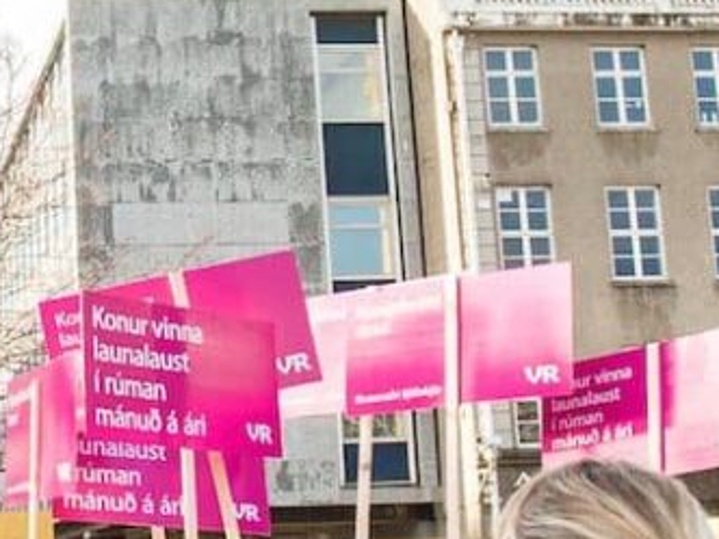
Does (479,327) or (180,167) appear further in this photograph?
(180,167)

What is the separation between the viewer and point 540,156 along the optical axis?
34.2 m

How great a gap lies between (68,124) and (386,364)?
23777 mm

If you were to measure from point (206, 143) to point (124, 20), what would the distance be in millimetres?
2992

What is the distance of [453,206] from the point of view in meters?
34.5

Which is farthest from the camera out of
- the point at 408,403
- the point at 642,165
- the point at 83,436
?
the point at 642,165

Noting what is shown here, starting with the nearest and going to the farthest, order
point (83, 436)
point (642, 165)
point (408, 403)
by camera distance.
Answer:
point (83, 436), point (408, 403), point (642, 165)

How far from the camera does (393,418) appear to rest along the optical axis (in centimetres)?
3426

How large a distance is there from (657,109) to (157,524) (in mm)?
25110

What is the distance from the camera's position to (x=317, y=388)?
13359 mm

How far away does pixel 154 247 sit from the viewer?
34835mm

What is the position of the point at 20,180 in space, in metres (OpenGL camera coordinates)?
(-3.06, 0.80, -16.83)

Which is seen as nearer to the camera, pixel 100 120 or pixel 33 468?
pixel 33 468

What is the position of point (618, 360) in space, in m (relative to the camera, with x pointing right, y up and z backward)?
(2.03, -0.71, -14.39)

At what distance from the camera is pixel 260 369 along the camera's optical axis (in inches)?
444

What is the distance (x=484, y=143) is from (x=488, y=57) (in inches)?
71.2

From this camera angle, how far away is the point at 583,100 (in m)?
34.4

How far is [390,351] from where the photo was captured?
13.1 m

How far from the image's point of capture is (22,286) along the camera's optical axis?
17998 mm

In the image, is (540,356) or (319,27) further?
(319,27)

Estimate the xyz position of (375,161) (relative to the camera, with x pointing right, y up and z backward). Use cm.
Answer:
(32, 213, -3634)

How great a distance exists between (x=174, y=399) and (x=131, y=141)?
25.2 m

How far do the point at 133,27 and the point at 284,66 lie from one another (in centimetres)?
303
